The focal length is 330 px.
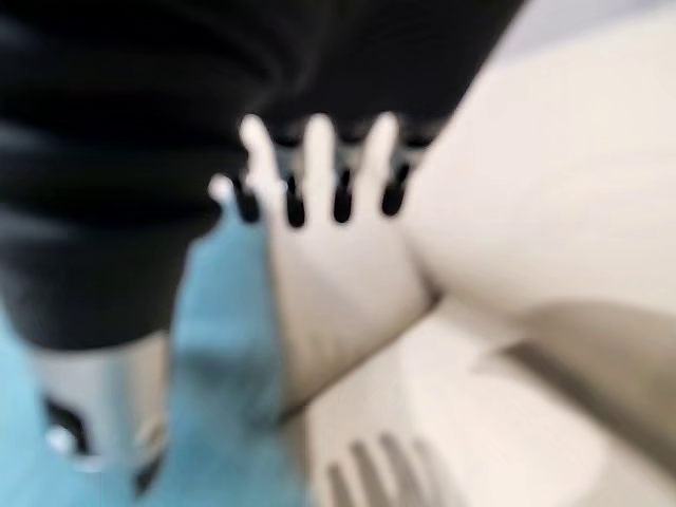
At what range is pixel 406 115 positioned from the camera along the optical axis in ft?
0.27

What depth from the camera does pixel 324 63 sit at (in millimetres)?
65

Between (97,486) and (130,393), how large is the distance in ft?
0.27

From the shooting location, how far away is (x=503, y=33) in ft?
0.21

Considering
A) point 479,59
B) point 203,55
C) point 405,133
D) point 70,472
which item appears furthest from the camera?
point 70,472

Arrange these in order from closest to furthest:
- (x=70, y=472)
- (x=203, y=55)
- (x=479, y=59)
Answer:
1. (x=203, y=55)
2. (x=479, y=59)
3. (x=70, y=472)

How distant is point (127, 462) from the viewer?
0.12 metres

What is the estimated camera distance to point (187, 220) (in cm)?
6.1

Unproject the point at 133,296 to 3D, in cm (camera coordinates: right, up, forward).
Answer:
(-3.9, -0.6, 6.9)

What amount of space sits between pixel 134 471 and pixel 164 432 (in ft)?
0.06

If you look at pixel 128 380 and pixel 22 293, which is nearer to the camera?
pixel 22 293

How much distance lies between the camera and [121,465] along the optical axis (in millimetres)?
123

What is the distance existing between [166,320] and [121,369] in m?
0.02

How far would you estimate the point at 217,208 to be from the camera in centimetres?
6.5

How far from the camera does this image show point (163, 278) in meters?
0.07

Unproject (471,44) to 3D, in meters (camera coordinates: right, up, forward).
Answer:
(0.029, 0.043, 0.064)

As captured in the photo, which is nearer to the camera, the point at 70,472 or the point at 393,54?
the point at 393,54

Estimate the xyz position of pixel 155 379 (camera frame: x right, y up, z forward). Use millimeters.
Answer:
(-51, -34, 102)

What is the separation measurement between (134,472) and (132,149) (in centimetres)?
13.5

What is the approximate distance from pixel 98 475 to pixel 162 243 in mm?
133

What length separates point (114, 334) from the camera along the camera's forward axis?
0.08 m

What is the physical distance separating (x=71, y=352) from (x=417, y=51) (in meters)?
0.10

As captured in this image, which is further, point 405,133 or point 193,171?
point 405,133
